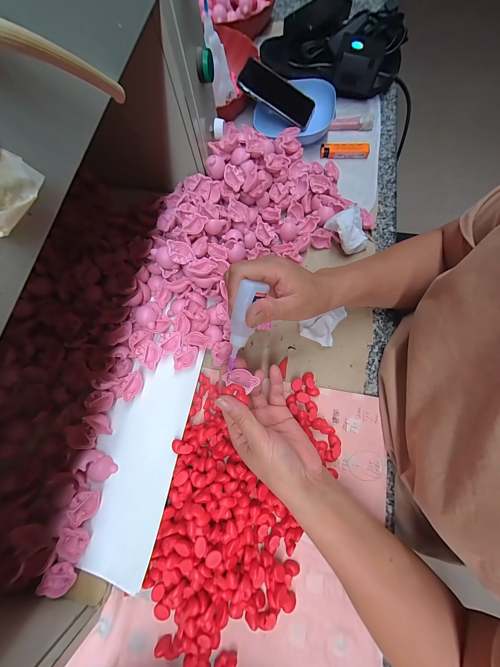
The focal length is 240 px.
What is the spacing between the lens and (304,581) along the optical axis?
0.854 ft

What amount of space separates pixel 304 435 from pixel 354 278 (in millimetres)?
181

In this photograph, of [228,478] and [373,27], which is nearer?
[228,478]

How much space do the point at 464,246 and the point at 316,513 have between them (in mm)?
306

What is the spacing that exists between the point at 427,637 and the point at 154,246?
50.5cm

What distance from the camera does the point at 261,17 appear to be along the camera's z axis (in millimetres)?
492

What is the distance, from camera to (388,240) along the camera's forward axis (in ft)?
1.21

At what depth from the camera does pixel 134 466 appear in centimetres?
28.9

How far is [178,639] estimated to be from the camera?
0.797ft

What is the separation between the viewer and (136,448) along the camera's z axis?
0.29 metres

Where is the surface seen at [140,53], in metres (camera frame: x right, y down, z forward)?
(-0.114, -0.292, 0.246)

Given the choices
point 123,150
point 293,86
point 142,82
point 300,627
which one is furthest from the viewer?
point 293,86

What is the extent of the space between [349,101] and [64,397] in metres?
0.68

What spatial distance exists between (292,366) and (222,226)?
22.1cm

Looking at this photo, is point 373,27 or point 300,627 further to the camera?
point 373,27

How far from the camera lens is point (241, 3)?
50.9 cm

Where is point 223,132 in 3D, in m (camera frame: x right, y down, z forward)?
(-0.039, -0.302, 0.354)

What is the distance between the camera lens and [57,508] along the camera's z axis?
0.857 feet

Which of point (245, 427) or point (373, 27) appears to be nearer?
point (245, 427)

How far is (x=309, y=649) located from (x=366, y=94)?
0.81 metres

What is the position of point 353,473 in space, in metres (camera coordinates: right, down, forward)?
(0.125, 0.169, 0.285)

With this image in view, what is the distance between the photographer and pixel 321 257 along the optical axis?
36.7 centimetres

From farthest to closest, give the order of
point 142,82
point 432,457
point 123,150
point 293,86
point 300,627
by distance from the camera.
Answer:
1. point 293,86
2. point 123,150
3. point 142,82
4. point 300,627
5. point 432,457
